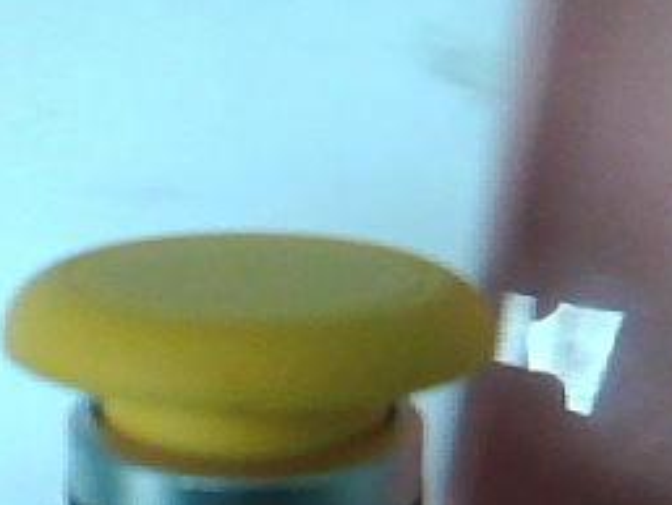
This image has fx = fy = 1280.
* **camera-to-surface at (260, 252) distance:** 0.118 m
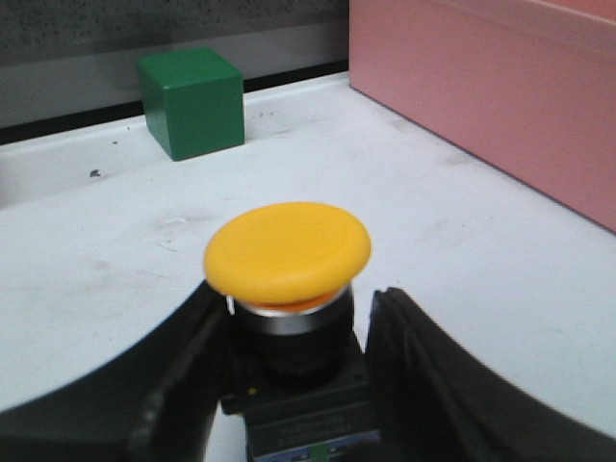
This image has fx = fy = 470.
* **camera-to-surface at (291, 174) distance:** 0.287 m
